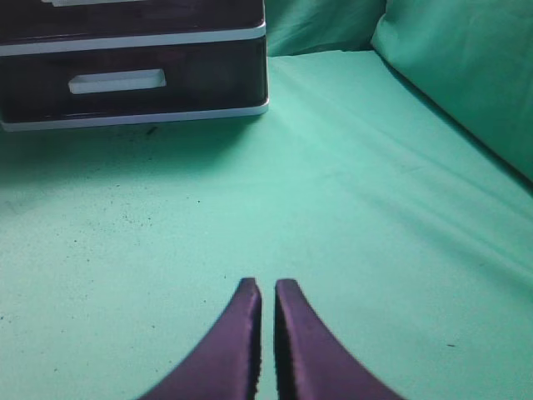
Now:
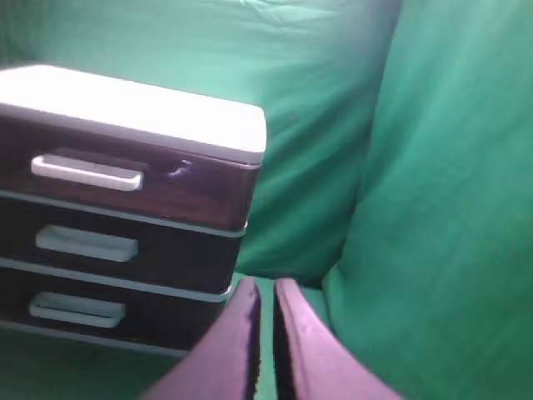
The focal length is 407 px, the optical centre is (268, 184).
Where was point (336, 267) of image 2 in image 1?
[382, 20]
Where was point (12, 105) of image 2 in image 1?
out of view
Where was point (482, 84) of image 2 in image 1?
out of view
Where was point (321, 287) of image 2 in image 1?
[371, 48]
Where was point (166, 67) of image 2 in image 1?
out of view
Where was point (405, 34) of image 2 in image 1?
out of view
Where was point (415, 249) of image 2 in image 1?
out of view
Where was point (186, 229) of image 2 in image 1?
out of view
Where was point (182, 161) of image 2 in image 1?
out of view
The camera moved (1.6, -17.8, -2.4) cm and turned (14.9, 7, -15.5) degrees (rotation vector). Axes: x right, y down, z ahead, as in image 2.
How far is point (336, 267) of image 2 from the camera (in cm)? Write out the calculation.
Same point in image 1: (382, 20)
Lens distortion: small
Without the rotation = (382, 20) rotated by (-14.9, -7, 15.5) degrees = (348, 162)
Disparity in y = 162 - 267 = -105 px
Pixels from centre = 162 - 184 = -22 px
Depth = (focal length * move down - pixels from centre * move ahead) / disparity = (407 * (-17.8) - (-22) * (-2.4)) / (-105) = (-7244.6 - 52.8) / (-105) = -7297.4 / (-105) = 69.5 cm
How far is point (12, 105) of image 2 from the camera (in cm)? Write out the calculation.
Same point in image 1: out of view, so can't triangulate
Depth by eye: about 39.1 cm
